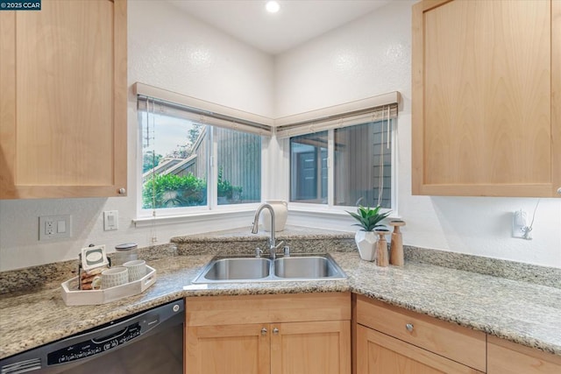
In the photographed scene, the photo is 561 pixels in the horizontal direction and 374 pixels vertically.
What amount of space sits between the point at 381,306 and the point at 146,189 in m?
1.57

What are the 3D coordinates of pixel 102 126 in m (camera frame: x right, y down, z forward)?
(-0.83, -0.28, 1.20)

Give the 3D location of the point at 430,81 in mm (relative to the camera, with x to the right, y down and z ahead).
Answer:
(775, -547, 1332)

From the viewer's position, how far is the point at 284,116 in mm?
2473

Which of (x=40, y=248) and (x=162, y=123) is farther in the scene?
(x=162, y=123)

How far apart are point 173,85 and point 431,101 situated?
1635 mm

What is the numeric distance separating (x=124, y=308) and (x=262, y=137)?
73.9 inches

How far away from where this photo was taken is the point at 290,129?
2414 millimetres

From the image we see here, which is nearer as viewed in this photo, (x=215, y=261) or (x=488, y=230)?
(x=488, y=230)

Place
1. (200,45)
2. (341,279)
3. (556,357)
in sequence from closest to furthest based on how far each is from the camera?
(556,357), (341,279), (200,45)

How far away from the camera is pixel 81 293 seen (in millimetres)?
1064

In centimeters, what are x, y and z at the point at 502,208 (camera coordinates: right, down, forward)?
(119, 12, 138)

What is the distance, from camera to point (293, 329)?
128 cm

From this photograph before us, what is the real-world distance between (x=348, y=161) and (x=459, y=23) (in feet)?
3.69

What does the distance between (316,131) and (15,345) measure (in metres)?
2.08

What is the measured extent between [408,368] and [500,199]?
984mm

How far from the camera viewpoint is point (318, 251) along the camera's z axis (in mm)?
1928

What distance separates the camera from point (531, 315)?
0.98 metres

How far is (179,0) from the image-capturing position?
177 cm

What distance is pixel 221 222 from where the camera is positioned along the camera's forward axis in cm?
214

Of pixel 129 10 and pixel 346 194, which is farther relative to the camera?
pixel 346 194

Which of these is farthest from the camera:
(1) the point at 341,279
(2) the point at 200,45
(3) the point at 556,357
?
(2) the point at 200,45

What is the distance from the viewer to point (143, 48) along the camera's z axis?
5.49 ft
